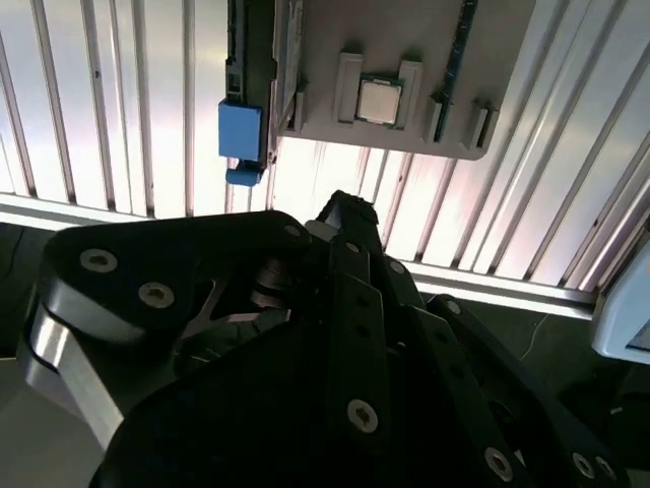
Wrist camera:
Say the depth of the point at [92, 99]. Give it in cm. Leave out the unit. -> 35.2
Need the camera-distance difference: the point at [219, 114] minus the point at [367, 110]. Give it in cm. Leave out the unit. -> -13.7
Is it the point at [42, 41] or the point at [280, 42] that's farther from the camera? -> point at [42, 41]
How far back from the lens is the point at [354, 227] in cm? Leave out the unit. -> 14.4
